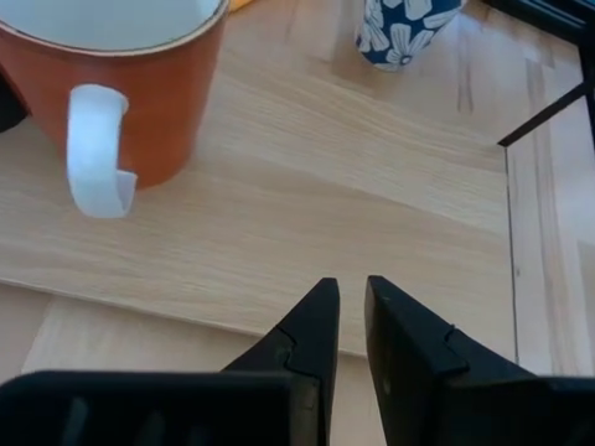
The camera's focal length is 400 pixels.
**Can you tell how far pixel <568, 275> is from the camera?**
about 14.6 inches

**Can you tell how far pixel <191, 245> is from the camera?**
about 9.4 inches

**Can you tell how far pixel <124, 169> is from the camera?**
about 8.1 inches

